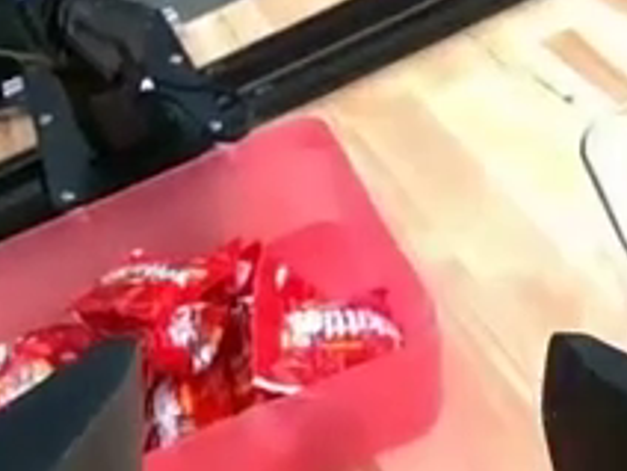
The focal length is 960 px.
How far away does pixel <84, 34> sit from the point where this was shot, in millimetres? 570 mm.
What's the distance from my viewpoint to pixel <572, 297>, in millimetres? 477 mm.
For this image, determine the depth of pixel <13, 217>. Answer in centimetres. 62.5 cm.
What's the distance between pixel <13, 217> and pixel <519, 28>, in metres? 0.364 m.
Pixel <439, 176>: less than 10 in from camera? No.
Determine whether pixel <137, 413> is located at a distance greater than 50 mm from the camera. Yes.
